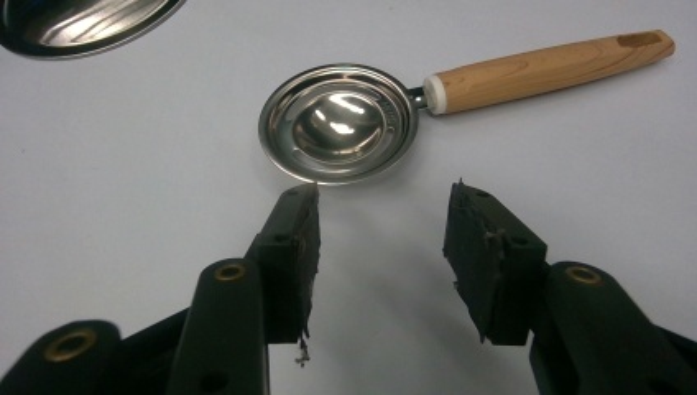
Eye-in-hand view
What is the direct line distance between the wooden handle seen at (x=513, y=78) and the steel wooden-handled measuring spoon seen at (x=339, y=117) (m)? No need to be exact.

0.08 m

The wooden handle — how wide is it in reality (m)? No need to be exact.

0.02 m

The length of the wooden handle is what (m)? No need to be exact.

0.12 m

